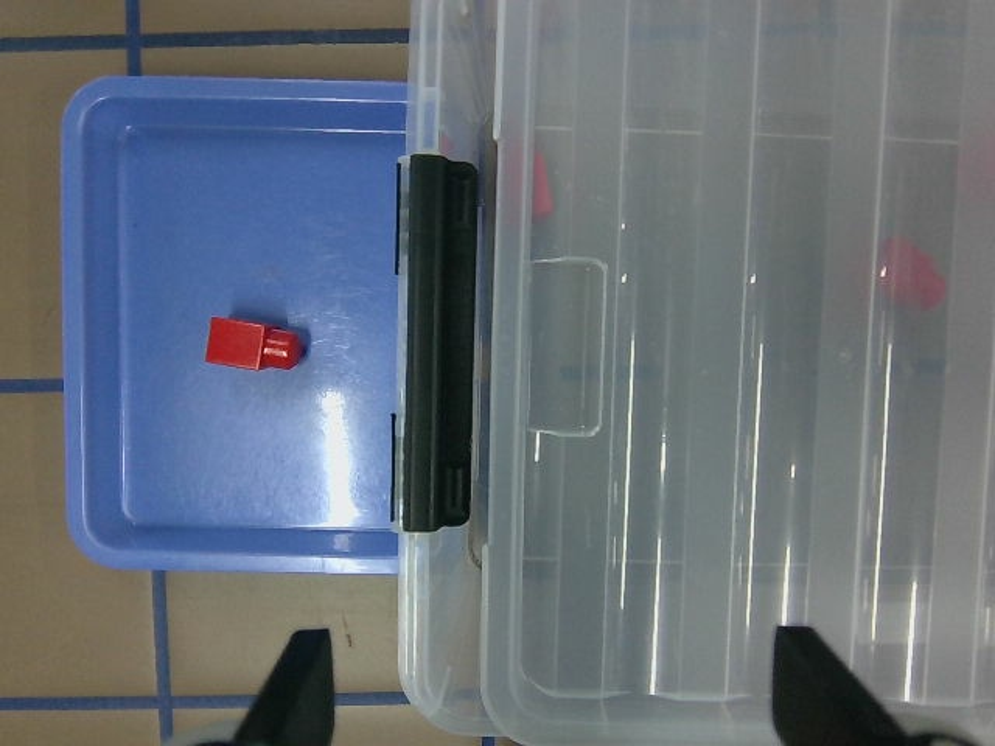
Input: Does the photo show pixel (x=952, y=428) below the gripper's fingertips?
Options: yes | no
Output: no
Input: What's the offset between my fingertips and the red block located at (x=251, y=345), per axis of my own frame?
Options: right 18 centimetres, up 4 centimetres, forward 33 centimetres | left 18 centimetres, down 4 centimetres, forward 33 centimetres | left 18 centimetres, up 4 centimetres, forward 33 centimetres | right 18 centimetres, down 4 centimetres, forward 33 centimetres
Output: left 18 centimetres, up 4 centimetres, forward 33 centimetres
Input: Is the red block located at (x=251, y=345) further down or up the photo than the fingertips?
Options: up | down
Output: up
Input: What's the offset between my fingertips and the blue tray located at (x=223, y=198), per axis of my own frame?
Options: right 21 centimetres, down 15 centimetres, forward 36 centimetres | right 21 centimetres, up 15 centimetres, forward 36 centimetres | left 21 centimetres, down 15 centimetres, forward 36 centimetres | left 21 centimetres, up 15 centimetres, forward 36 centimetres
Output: left 21 centimetres, up 15 centimetres, forward 36 centimetres
